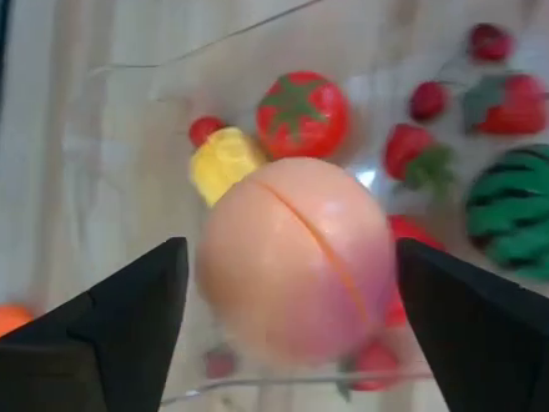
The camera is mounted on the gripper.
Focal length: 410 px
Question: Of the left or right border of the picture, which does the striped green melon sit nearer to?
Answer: right

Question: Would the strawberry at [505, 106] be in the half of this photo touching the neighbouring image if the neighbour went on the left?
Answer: no

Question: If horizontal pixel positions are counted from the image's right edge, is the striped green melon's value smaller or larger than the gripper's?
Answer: smaller

